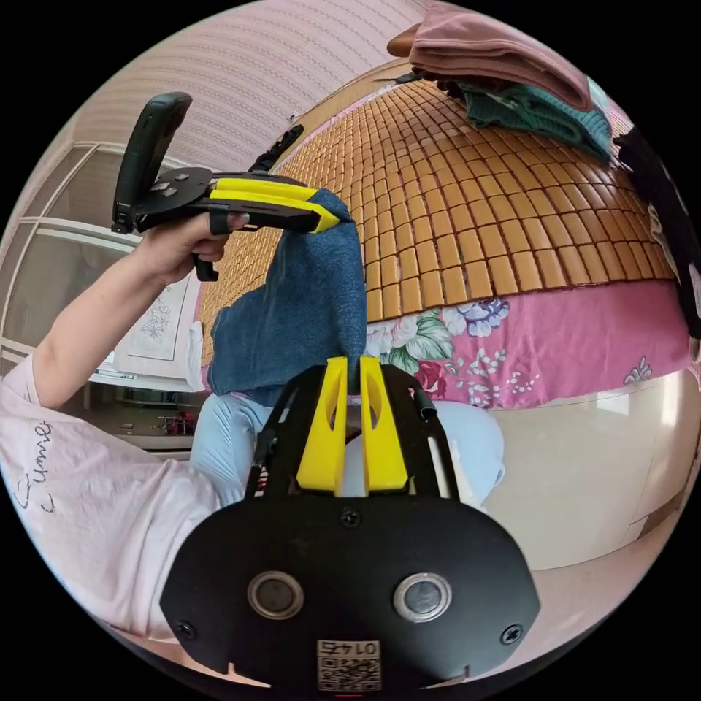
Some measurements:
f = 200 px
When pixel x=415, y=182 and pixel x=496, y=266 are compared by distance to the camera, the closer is pixel x=496, y=266.
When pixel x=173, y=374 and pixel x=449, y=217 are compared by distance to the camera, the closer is pixel x=449, y=217.
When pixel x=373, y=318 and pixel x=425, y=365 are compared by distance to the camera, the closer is pixel x=425, y=365.
